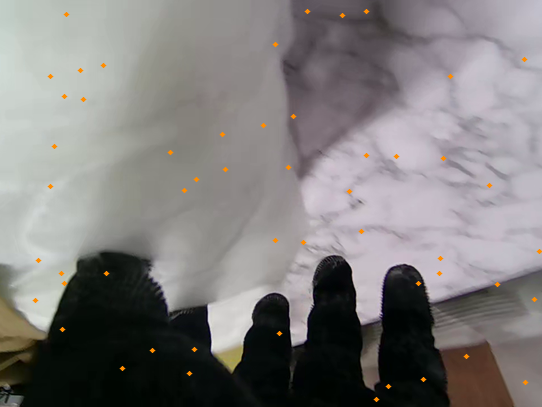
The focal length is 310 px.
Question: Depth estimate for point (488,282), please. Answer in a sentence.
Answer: Along the camera's viewing axis, point (488,282) is 0.401 m out.

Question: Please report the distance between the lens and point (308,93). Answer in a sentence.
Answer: From the viewpoint of this photo, point (308,93) is 0.174 m away.

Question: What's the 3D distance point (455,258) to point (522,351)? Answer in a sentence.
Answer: The actual distance between point (455,258) and point (522,351) is close to 0.170 m.

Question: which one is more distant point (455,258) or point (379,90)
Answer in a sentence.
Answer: As for point (455,258) and point (379,90), the farther away is point (455,258).

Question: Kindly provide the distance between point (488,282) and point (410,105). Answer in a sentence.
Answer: Taking depth into account, point (488,282) and point (410,105) are 0.334 m apart.

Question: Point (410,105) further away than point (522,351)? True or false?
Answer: false

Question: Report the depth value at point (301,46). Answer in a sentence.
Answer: The depth of point (301,46) is 0.154 m.

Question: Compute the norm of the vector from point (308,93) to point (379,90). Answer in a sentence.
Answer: The estimated distance from point (379,90) to point (308,93) is 0.040 m.

